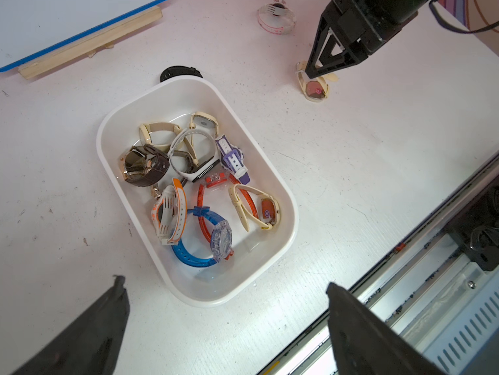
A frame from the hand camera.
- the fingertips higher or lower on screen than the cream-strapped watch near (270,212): Lower.
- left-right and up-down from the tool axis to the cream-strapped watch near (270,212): Right 6.0cm, down 8.3cm.
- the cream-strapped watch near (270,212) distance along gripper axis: 17.4cm.
